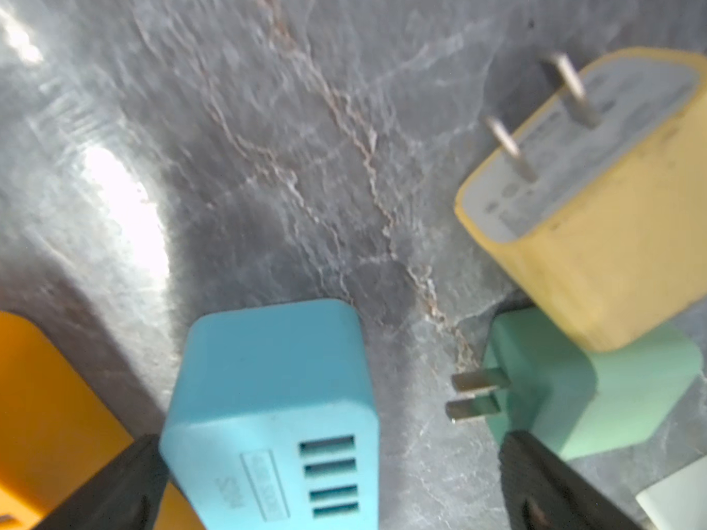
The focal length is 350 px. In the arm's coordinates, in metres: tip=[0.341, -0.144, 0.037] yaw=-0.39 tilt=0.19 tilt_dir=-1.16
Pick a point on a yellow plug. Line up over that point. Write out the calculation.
Yellow plug: pixel (621, 208)
Where the gripper would land: (326, 451)
Error right in the image ≈ 0.050 m
Error up in the image ≈ 0.068 m
Image right, in the arm's axes = (cos(yaw), sin(yaw)) = (cos(-0.39), sin(-0.39)) = (0.925, -0.380)
Image up, in the arm's axes = (-sin(yaw), cos(yaw)) = (0.380, 0.925)
Move = error right × image right + error up × image up = 0.050 × (0.925, -0.380) + 0.068 × (0.380, 0.925) = (0.072, 0.044) m
Goal = tip + move = (0.341, -0.144) + (0.072, 0.044) = (0.413, -0.100) m
Length of the move = √(0.072² + 0.044²) = 0.084 m
Lined up to begin with (within 0.02 m)? 0.084 ≥ 0.02, so no
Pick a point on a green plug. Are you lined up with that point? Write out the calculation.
Green plug: pixel (594, 394)
Where the gripper would land: (326, 451)
Error right in the image ≈ 0.068 m
Error up in the image ≈ 0.017 m
Image right, in the arm's axes = (cos(yaw), sin(yaw)) = (cos(-0.39), sin(-0.39)) = (0.925, -0.380)
Image up, in the arm's axes = (-sin(yaw), cos(yaw)) = (0.380, 0.925)
Move = error right × image right + error up × image up = 0.068 × (0.925, -0.380) + 0.017 × (0.380, 0.925) = (0.069, -0.010) m
Goal = tip + move = (0.341, -0.144) + (0.069, -0.010) = (0.410, -0.154) m
Length of the move = √(0.069² + (-0.010)²) = 0.070 m
Lined up (within 0.02 m)? 0.070 ≥ 0.02, so no
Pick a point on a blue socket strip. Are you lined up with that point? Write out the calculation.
Blue socket strip: pixel (278, 405)
Where the gripper would land: (326, 451)
Error right in the image ≈ -0.011 m
Error up in the image ≈ 0.029 m
Image right, in the arm's axes = (cos(yaw), sin(yaw)) = (cos(-0.39), sin(-0.39)) = (0.925, -0.380)
Image up, in the arm's axes = (-sin(yaw), cos(yaw)) = (0.380, 0.925)
Move = error right × image right + error up × image up = -0.011 × (0.925, -0.380) + 0.029 × (0.380, 0.925) = (0.001, 0.031) m
Goal = tip + move = (0.341, -0.144) + (0.001, 0.031) = (0.342, -0.113) m
Length of the move = √(0.001² + 0.031²) = 0.031 m
Lined up (within 0.02 m)? 0.031 ≥ 0.02, so no
